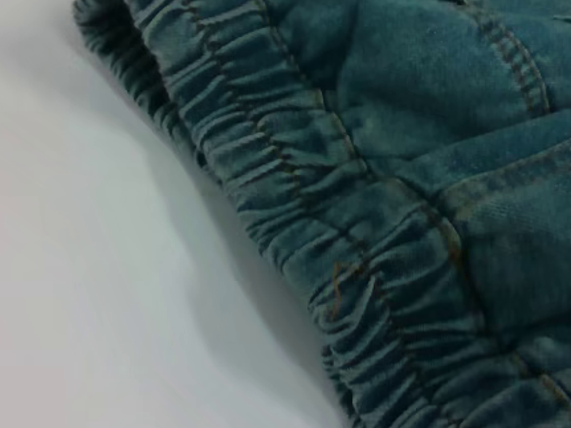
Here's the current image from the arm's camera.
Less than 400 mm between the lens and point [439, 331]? yes
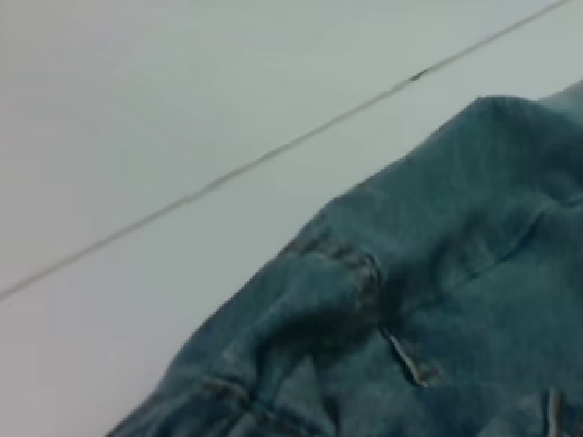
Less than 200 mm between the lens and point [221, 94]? no
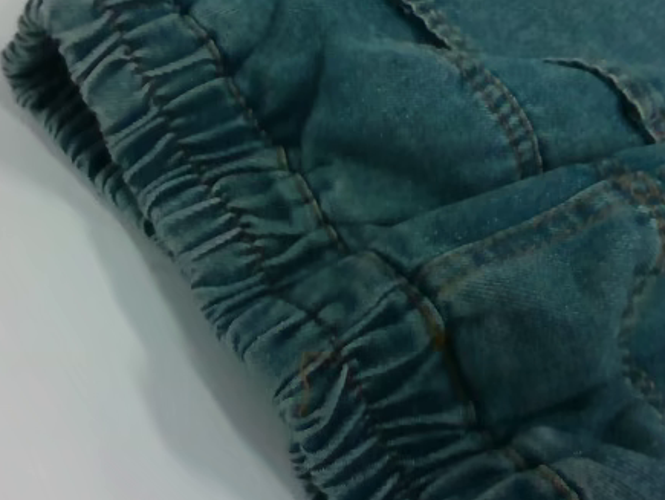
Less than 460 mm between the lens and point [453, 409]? yes
